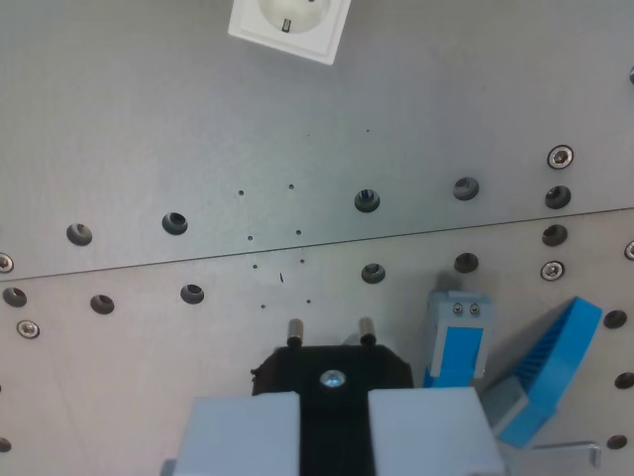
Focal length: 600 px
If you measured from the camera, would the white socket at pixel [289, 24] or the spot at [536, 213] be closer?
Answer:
the white socket at pixel [289, 24]
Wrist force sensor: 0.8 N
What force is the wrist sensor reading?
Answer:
0.8 N
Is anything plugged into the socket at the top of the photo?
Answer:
No, the visible part of the socket is empty.
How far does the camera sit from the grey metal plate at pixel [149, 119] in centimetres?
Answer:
roughly 40.2 centimeters
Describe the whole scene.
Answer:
A gripper with two pale jaws and a black middle section reaches in from the bottom, over a grey metal surface with holes and screws in it. Part of a white power socket shows at the top. To the right of the gripper are some blue and grey objects.
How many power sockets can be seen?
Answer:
One
